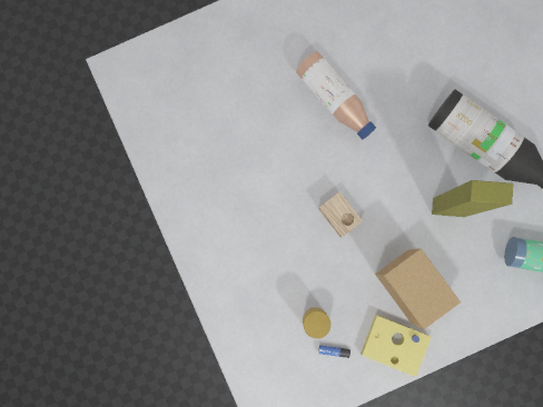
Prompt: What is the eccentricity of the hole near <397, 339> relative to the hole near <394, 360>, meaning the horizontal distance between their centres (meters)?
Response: 0.034 m

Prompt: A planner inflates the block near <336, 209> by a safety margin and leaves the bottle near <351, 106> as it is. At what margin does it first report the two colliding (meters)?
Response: 0.094 m

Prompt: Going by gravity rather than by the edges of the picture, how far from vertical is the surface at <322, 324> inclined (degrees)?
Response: 90 degrees

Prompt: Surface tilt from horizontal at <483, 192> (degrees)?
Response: 0 degrees

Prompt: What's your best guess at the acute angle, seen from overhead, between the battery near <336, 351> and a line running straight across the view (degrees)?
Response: 8 degrees

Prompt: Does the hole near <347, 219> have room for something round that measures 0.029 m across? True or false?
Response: false

